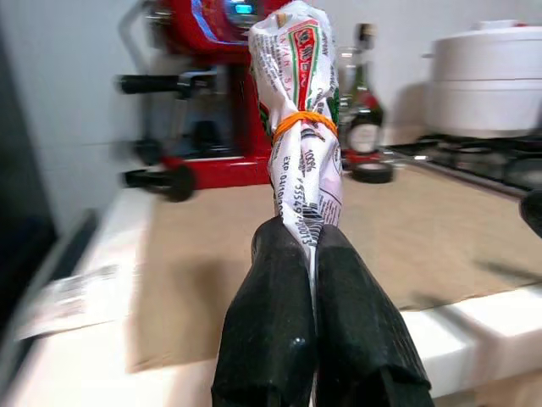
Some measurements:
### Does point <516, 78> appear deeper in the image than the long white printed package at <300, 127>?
yep

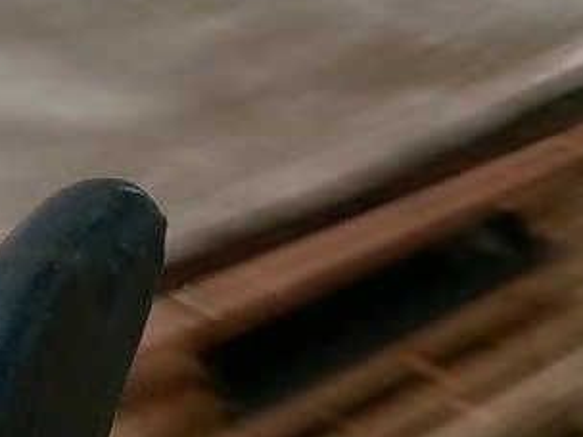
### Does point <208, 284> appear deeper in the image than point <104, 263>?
yep

